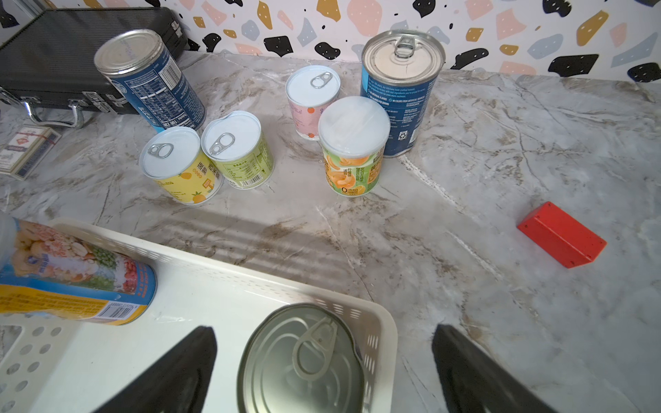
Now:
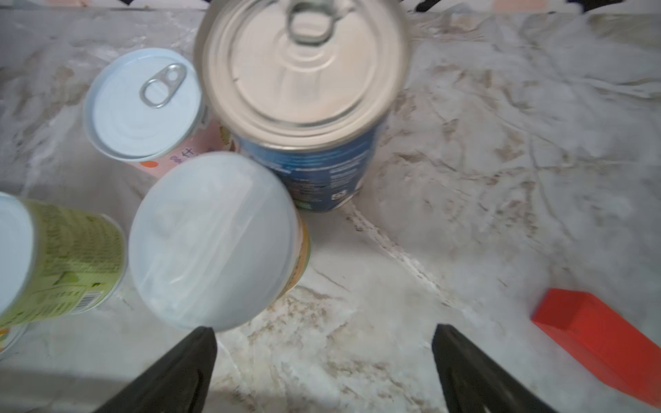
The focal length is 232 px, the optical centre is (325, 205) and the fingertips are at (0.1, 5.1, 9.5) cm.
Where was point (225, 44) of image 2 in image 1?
[371, 54]
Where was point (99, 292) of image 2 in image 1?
[261, 176]
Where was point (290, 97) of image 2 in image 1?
[394, 70]
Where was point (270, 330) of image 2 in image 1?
[351, 211]
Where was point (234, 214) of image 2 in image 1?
[365, 115]
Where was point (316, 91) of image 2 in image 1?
[405, 70]
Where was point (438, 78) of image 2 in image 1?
[462, 101]
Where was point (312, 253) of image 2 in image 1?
[380, 176]
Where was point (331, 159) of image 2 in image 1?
[409, 94]
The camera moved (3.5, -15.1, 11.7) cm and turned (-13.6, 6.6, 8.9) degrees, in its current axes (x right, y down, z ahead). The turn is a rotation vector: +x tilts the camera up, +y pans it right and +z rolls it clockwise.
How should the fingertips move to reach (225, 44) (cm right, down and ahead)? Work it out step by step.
In image 1: (371, 54)
Lens distortion: small
Without the rotation = (371, 54) rotated by (13.6, -6.6, -8.9) degrees = (317, -43)
Parallax in x = 317 - 225 = 92 px
Pixels from centre = 317 - 325 = -8 px
Depth = (focal length · move right - pixels from centre · move ahead) / parallax = (232 · 3.5 - (-8) · 11.7) / 92 = (812 - (-93.6)) / 92 = 905.6 / 92 = 9.8 cm
Right of the camera ≈ -4.3 cm
Down from the camera ≈ -6.3 cm
From the fingertips = (right, down, depth) - fingertips = (-4.3, -6.3, 9.8) - (0.1, 5.1, 9.5) = (-4.4, -11.4, 0.3) cm
If I closed now, would that point be between the fingertips? no
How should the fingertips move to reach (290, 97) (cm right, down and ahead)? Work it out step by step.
In image 1: (394, 70)
Lens distortion: small, but non-square pixels can throw off triangulation
Estimated depth ≈ 9.1 cm
Right of the camera ≈ -1.4 cm
Down from the camera ≈ -3.9 cm
From the fingertips = (right, down, depth) - fingertips = (-1.4, -3.9, 9.1) - (0.1, 5.1, 9.5) = (-1.5, -9.0, -0.4) cm
If I closed now, would that point be between the fingertips? no
